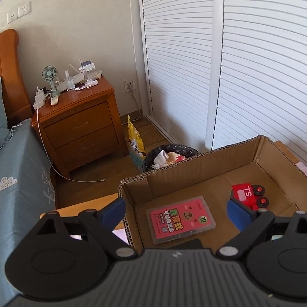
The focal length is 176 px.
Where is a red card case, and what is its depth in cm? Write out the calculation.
Position in the image: (181, 220)
Edge pixels: (149, 227), (210, 211)
Apparent size = √((210 − 149)² + (227 − 211)²) = 63 px
True size ≈ 8.7 cm
Distance from the camera = focal length × true size ÷ apparent size = 176 × 8.7 ÷ 63 = 24.3 cm
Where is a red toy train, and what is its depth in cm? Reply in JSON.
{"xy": [248, 195], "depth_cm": 23.4}
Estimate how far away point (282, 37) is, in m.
0.306
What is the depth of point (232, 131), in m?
0.657
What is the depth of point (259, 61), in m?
0.411
